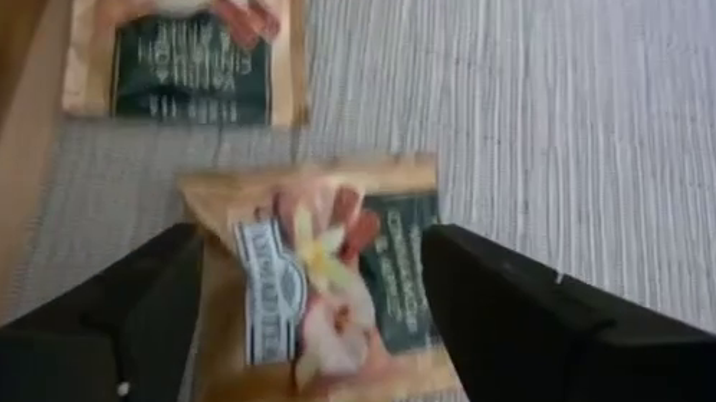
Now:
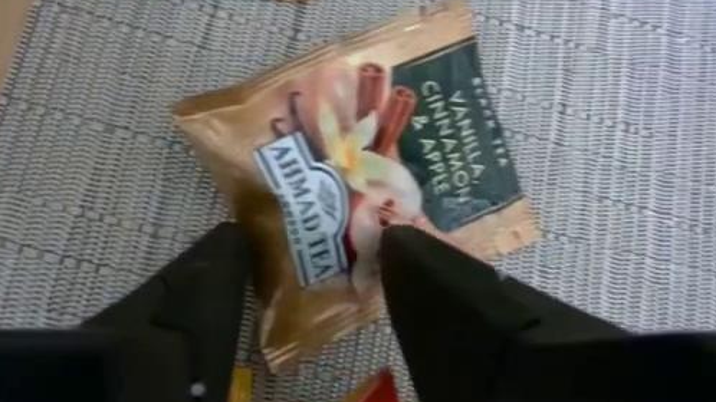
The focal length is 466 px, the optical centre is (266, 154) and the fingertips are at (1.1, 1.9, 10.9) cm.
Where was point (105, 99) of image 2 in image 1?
[124, 236]
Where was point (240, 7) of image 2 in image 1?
[242, 138]
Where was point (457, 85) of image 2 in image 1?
[417, 224]
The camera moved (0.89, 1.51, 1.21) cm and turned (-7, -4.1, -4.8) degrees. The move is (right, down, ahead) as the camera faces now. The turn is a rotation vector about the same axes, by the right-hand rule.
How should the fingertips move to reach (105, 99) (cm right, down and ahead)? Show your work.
In image 1: (124, 236)
Lens distortion: small
Corrected for the turn = (124, 236) rotated by (7, 4.1, 4.8) degrees = (157, 167)
Shift in y = 167 - 99 = 68 px
Pixels from centre = 167 - 154 = 13 px
Depth = (focal length * move down - pixels from centre * move ahead) / shift = (466 * 1.51 - 13 * 1.21) / 68 = (703.66 - 15.73) / 68 = 687.93 / 68 = 10.1 cm
Right of the camera = (x - centre x) * depth / focal length = (105 - 266) * 10.1 / 466 = -3.5 cm
Down from the camera = (y - centre y) * depth / focal length = (99 - 154) * 10.1 / 466 = -1.2 cm
Offset = (right, down, depth) - fingertips = (-3.5, -1.2, 10.1) - (1.1, 1.9, 10.9) = (-4.6, -3.1, -0.8) cm
Would the fingertips close on that exact spot? no
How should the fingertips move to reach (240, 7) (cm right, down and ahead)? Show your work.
In image 1: (242, 138)
Lens distortion: small
Corrected for the turn = (242, 138) rotated by (7, 4.1, 4.8) degrees = (279, 80)
Shift in y = 80 - 7 = 73 px
Pixels from centre = 80 - 154 = -74 px
Depth = (focal length * move down - pixels from centre * move ahead) / shift = (466 * 1.51 - (-74) * 1.21) / 73 = (703.66 - (-89.54)) / 73 = 793.2 / 73 = 10.9 cm
Right of the camera = (x - centre x) * depth / focal length = (240 - 266) * 10.9 / 466 = -0.6 cm
Down from the camera = (y - centre y) * depth / focal length = (7 - 154) * 10.9 / 466 = -3.4 cm
Offset = (right, down, depth) - fingertips = (-0.6, -3.4, 10.9) - (1.1, 1.9, 10.9) = (-1.7, -5.3, 0.0) cm
Would the fingertips close on that exact spot? no
